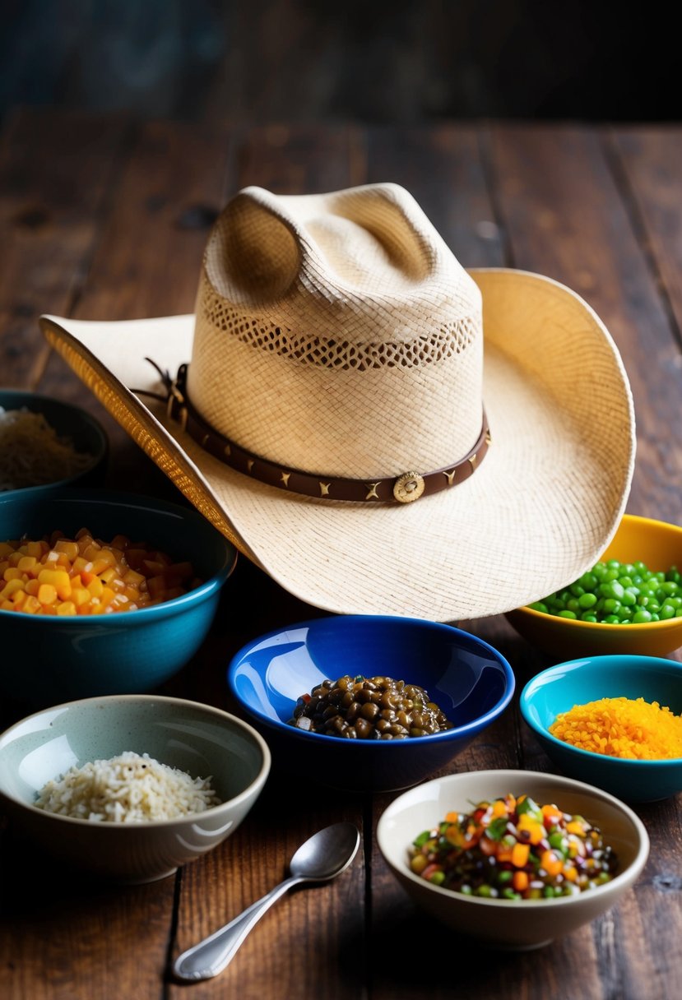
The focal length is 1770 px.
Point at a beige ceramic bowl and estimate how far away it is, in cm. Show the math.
Location: (505, 911)
Endpoints: (379, 843), (643, 865)
Apparent size = sqrt((643 - 379)**2 + (865 - 843)**2) = 265 px
True size ~ 12.4 cm
Distance = focal length * true size / apparent size = 1770 * 12.4 / 265 = 82.8 cm
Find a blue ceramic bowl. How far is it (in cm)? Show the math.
Location: (370, 655)
Endpoints: (234, 695), (512, 691)
Apparent size = sqrt((512 - 234)**2 + (695 - 691)**2) = 278 px
True size ~ 14.9 cm
Distance = focal length * true size / apparent size = 1770 * 14.9 / 278 = 94.9 cm
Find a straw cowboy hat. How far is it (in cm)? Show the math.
Location: (377, 408)
Endpoints: (49, 316), (621, 500)
Apparent size = sqrt((621 - 49)**2 + (500 - 316)**2) = 601 px
True size ~ 35.1 cm
Distance = focal length * true size / apparent size = 1770 * 35.1 / 601 = 103.4 cm
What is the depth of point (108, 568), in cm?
96.1
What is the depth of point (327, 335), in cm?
99.7
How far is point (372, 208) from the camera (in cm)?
113.4
